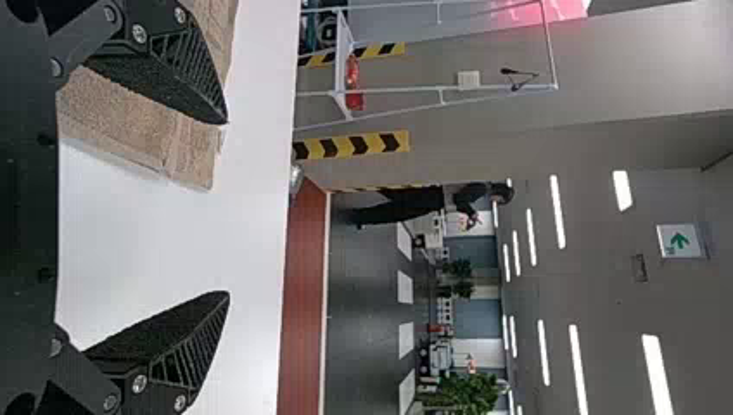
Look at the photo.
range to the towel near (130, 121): 27.8 cm.
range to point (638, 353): 357.8 cm.
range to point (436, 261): 1467.7 cm.
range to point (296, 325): 250.6 cm.
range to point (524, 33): 219.1 cm.
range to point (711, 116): 187.1 cm.
